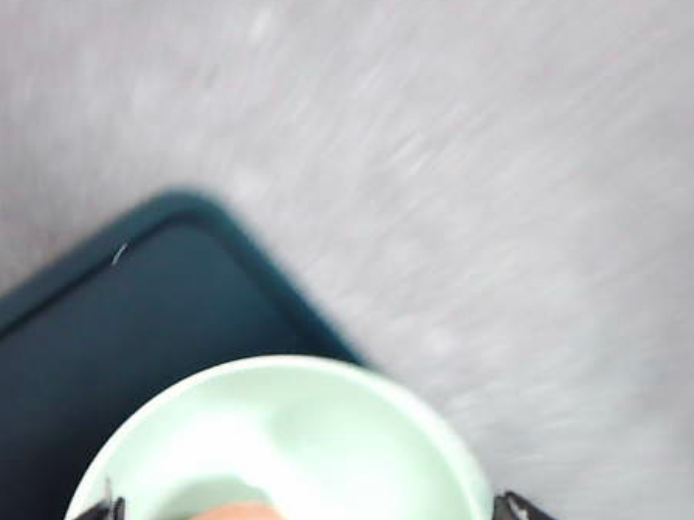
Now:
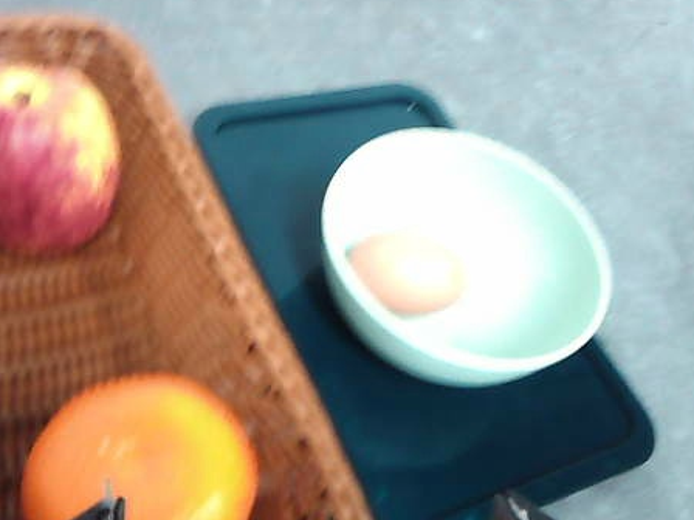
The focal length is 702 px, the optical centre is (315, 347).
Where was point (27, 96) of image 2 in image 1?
out of view
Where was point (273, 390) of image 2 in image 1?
out of view
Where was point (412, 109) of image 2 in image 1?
[192, 227]
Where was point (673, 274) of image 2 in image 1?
[599, 340]
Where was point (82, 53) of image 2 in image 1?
out of view
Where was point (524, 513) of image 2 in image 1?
on the gripper
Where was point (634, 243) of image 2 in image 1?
[540, 311]
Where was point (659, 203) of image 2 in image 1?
[562, 223]
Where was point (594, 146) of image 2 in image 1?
[458, 163]
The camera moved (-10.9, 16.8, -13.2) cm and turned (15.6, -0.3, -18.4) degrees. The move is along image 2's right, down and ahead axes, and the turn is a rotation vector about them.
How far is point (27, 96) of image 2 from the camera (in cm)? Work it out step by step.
Same point in image 1: out of view, so can't triangulate
Depth ≈ 27.7 cm
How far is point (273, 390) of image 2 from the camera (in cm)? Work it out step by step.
Same point in image 1: out of view, so can't triangulate
Depth ≈ 26.2 cm
